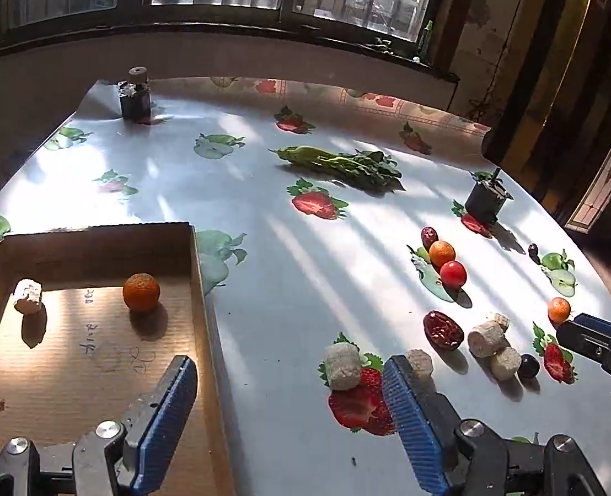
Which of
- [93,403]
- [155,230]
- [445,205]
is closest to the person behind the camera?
[93,403]

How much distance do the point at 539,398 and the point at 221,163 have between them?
19.25 inches

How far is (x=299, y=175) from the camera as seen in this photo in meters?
0.47

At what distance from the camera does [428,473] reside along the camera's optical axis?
0.07m

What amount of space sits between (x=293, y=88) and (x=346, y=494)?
65.1cm

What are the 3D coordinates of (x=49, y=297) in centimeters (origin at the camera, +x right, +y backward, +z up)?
(-22.5, -23.4, -4.0)

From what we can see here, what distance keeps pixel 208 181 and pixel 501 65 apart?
1.51 metres

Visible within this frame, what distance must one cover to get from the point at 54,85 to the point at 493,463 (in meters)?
1.51

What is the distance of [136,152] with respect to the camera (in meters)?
0.44

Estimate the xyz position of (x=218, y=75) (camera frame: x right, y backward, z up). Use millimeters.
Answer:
(-311, -1101, 639)

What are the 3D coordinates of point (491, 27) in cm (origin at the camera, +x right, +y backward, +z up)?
(82.1, -109.4, 98.1)

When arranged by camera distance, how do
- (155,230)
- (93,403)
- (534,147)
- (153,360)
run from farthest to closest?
(534,147), (155,230), (153,360), (93,403)

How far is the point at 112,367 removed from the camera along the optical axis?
210 millimetres

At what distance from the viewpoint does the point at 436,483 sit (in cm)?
6.4

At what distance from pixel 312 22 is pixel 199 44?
17.61 inches

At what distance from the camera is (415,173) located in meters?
0.57

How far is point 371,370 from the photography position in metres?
0.26

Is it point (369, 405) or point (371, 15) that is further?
point (371, 15)

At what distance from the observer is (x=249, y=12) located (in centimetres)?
107.6

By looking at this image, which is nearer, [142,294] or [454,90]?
[142,294]

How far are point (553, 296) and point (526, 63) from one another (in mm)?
1283

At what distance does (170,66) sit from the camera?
1.04m
